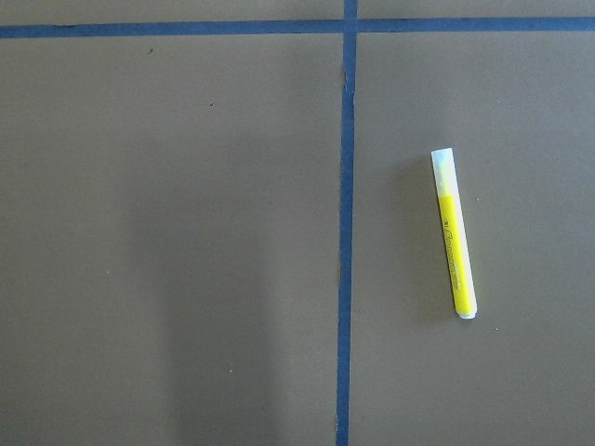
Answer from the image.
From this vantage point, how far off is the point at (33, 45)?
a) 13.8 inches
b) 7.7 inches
a

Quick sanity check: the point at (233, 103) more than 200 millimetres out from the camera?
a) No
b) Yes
b

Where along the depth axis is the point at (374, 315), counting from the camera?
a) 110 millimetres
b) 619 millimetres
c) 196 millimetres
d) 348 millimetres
d

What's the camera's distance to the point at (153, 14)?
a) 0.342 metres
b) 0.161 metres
a

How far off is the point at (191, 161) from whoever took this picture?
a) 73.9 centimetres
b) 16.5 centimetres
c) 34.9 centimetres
c

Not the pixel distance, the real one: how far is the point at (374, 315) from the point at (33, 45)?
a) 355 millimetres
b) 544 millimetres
a

